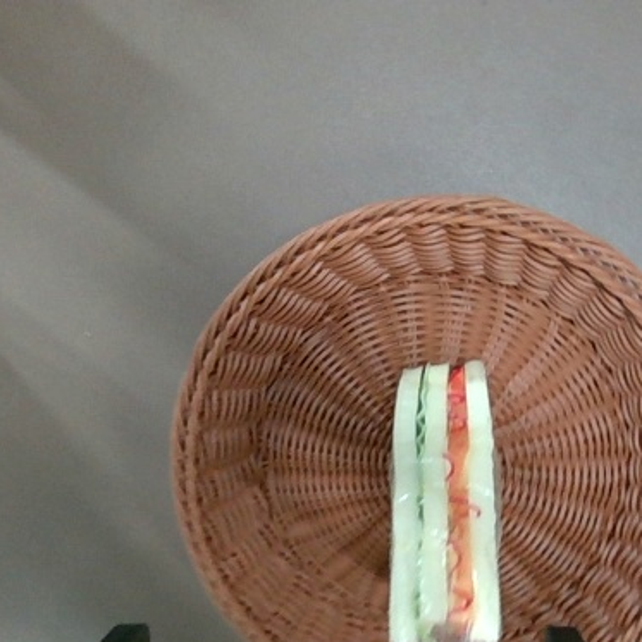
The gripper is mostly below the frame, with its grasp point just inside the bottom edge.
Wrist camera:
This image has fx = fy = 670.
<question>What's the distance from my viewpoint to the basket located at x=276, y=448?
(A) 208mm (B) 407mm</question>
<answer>B</answer>
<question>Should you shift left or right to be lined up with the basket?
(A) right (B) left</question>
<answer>B</answer>
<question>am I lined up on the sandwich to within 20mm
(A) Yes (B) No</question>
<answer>B</answer>
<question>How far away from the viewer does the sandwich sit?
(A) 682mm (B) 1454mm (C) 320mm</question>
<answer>C</answer>
